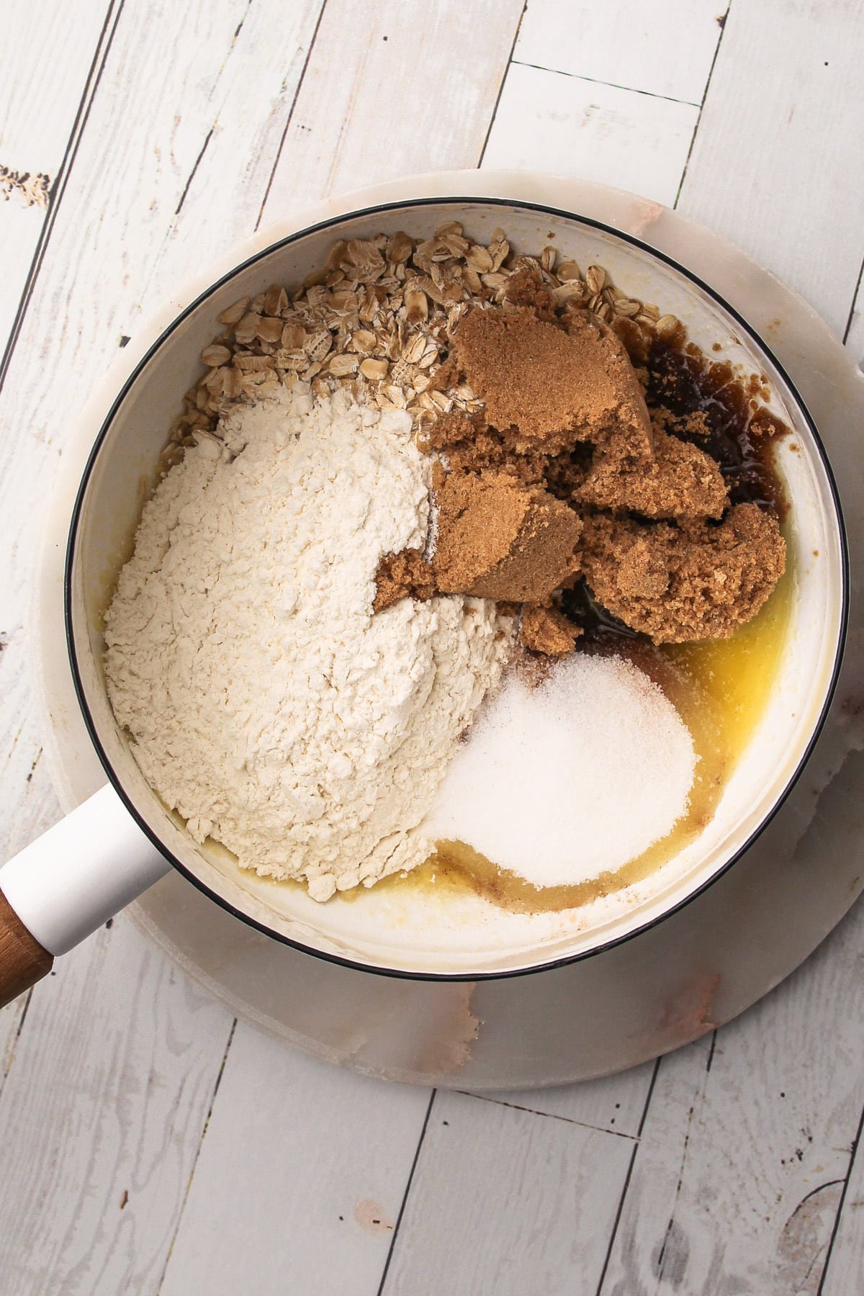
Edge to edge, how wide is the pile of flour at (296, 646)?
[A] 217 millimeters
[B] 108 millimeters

B

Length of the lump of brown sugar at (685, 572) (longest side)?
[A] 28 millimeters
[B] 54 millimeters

B

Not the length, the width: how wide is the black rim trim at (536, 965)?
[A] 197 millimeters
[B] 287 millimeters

A

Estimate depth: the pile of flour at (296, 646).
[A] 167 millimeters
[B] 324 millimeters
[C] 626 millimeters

B

